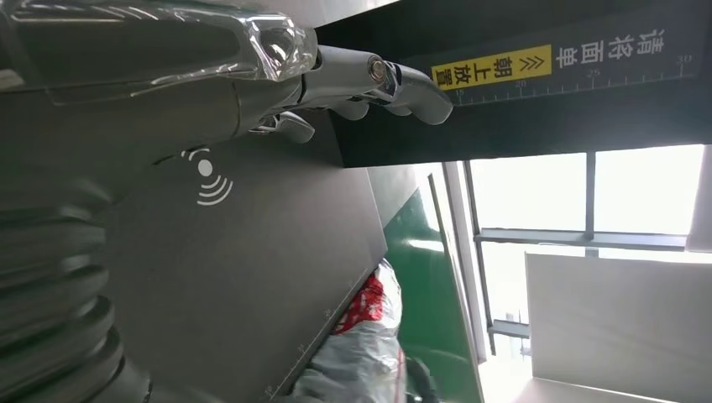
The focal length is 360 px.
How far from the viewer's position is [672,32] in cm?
20.4

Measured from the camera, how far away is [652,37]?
0.684 feet
